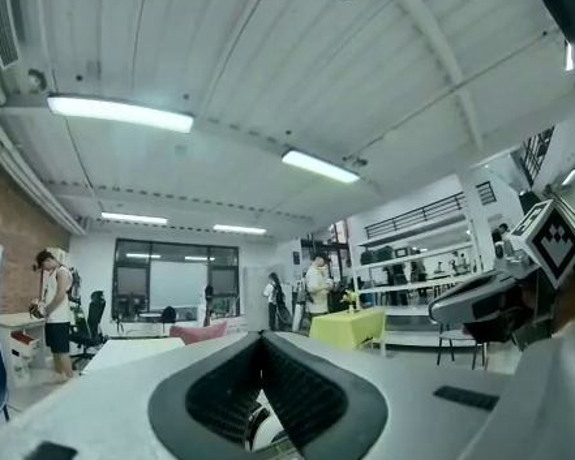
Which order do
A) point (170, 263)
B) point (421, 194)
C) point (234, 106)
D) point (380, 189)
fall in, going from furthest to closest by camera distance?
point (421, 194), point (170, 263), point (380, 189), point (234, 106)

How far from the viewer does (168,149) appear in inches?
78.72

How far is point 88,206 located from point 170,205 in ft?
6.209

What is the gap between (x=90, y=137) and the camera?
4.708ft

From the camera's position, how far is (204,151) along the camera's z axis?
2181 mm

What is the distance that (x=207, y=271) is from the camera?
15.957ft

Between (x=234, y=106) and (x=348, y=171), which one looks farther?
(x=348, y=171)

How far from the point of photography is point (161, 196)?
296.4 cm

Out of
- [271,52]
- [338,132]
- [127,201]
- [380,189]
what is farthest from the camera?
[380,189]

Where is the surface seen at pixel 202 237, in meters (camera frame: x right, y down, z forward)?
(-2.273, 0.209, 4.974)

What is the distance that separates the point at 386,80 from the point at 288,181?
1.959 meters

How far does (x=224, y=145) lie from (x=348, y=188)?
2.275 m

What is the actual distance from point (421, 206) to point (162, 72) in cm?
890.3

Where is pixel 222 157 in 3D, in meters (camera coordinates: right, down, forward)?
(-0.811, -0.945, 2.337)

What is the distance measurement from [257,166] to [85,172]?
8.394 ft

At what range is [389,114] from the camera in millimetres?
1971

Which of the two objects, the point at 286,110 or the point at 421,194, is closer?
the point at 286,110

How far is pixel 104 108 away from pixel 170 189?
2.032 m

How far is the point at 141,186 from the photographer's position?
2.602 metres

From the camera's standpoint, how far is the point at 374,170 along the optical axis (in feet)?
10.267

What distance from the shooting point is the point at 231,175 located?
2.773 meters

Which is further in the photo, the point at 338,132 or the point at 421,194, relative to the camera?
the point at 421,194

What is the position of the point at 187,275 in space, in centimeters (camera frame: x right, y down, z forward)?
(-254.1, 118.1, 452.9)
